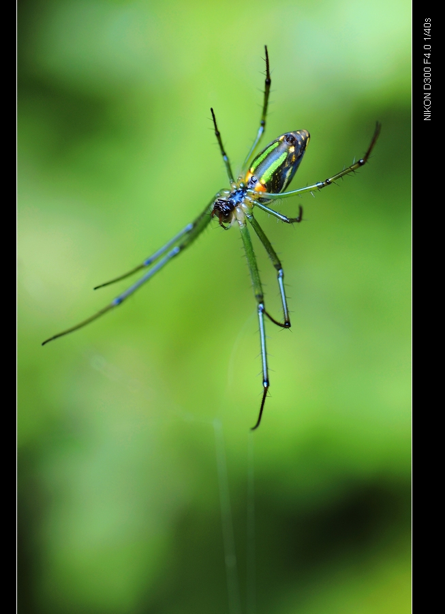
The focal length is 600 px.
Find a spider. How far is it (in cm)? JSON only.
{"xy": [240, 212], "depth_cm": 5.0}
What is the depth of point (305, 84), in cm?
6.4
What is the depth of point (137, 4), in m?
0.067
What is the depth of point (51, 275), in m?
0.065
